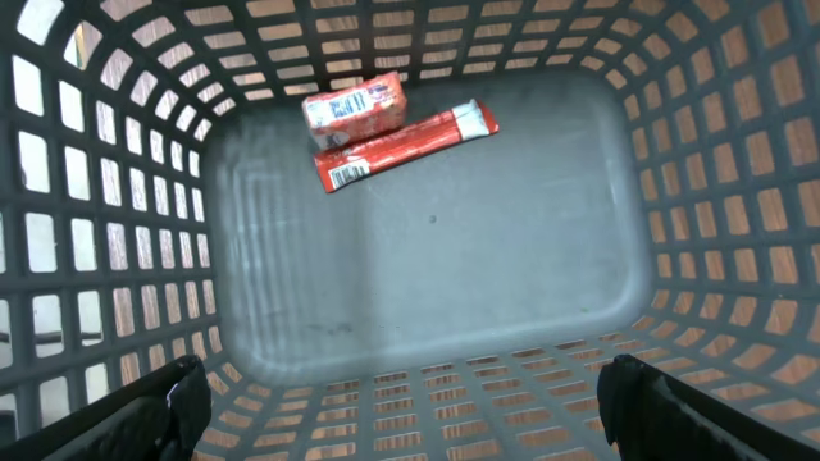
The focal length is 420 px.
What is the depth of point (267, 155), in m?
0.35
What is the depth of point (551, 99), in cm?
36.9
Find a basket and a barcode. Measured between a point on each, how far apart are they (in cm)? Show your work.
Basket: pixel (405, 311), depth: about 34.3 cm
Barcode: pixel (349, 172), depth: about 34.2 cm
Difference across the image: about 12.4 cm
Depth difference = 34.3 - 34.2 = 0.1 cm
Total distance = sqrt(difference across the image^2 + depth difference^2) = sqrt(12.4^2 + 0.1^2) = 12.4 cm
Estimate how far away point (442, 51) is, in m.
0.31
